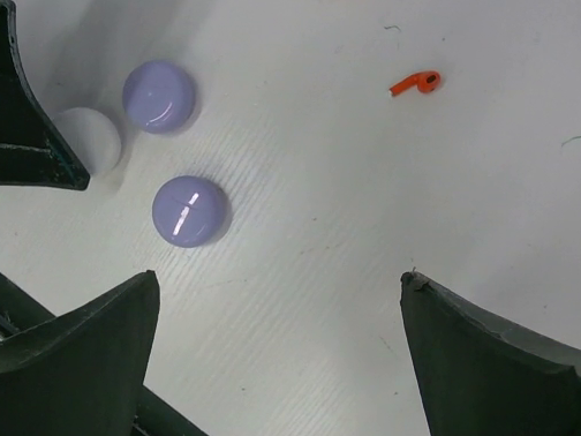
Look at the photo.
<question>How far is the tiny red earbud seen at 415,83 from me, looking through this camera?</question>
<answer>29.5 cm</answer>
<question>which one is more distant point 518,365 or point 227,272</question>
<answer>point 227,272</answer>
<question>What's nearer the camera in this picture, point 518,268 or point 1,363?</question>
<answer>point 1,363</answer>
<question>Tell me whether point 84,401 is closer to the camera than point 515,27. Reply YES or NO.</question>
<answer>YES</answer>
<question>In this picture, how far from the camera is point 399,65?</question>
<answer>30.0 cm</answer>
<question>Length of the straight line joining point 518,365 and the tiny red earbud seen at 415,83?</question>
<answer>25.0 cm</answer>
